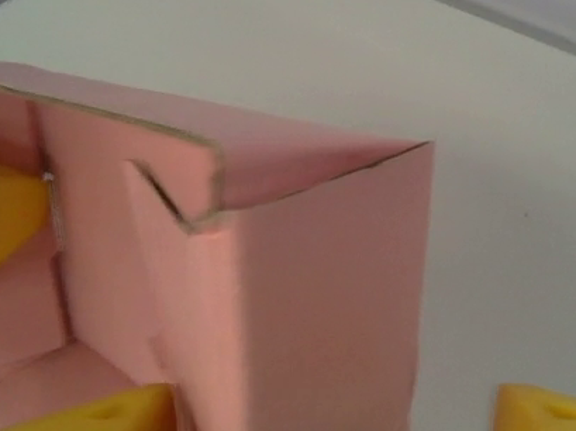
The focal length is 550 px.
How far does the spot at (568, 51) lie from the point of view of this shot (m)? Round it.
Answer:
0.47
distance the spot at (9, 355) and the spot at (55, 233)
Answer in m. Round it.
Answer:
0.04
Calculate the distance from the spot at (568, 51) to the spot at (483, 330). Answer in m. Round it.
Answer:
0.30
